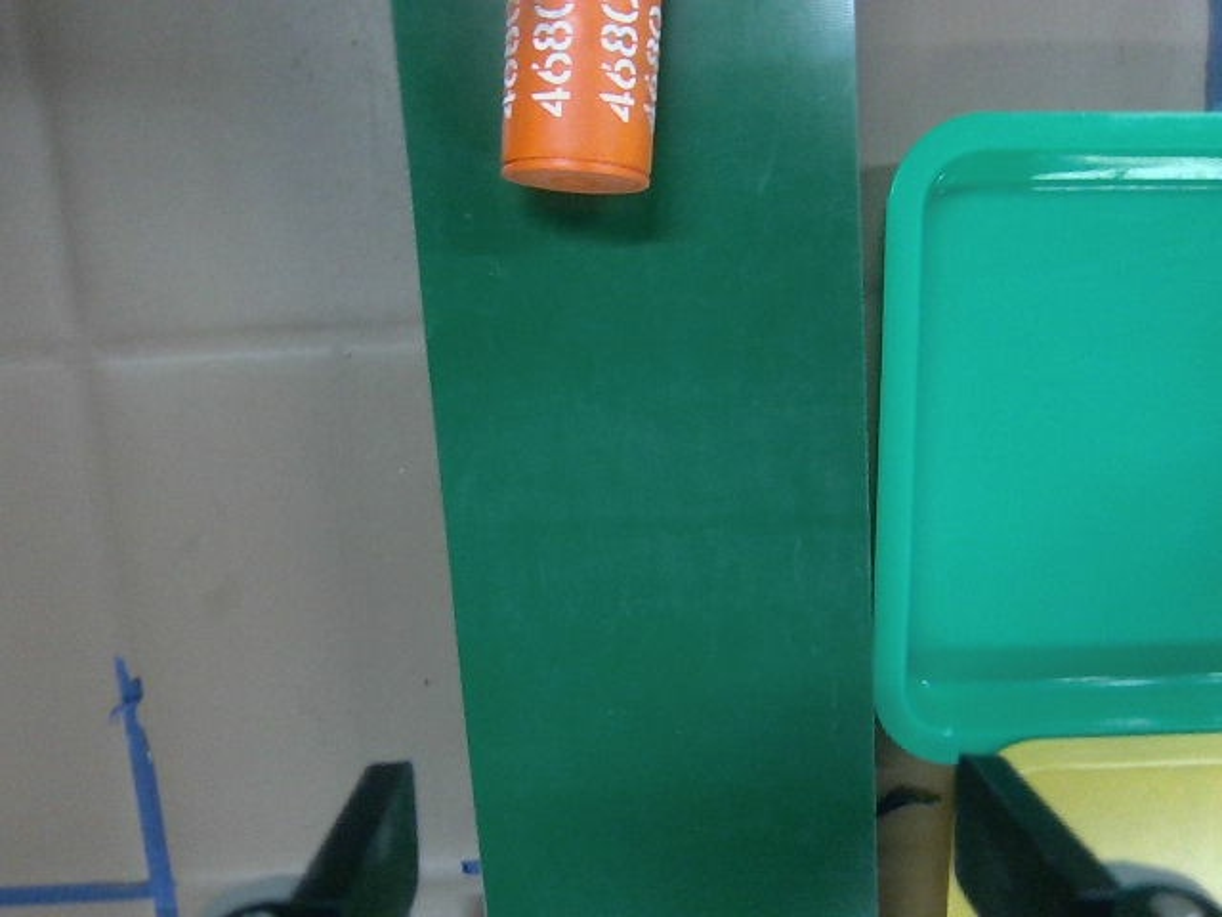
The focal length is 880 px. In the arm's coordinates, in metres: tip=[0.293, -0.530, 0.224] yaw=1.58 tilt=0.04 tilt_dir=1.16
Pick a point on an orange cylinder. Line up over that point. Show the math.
Orange cylinder: at (579, 56)
Where the gripper would land: (635, 577)
Gap right in the picture ≈ -0.017 m
Gap up in the picture ≈ 0.161 m
Picture right, in the arm's axes = (cos(yaw), sin(yaw)) = (cos(1.58), sin(1.58)) = (-0.009, 1.000)
Picture up, in the arm's axes = (-sin(yaw), cos(yaw)) = (-1.000, -0.009)
Move = gap right * picture right + gap up * picture up = -0.017 * (-0.009, 1.000) + 0.161 * (-1.000, -0.009) = (-0.161, -0.018) m
Goal = tip + move = (0.293, -0.530) + (-0.161, -0.018) = (0.132, -0.548) m
Distance to move = sqrt((-0.161)^2 + (-0.018)^2) = 0.162 m
Lined up already (within 0.02 m)? 0.162 >= 0.02, so no
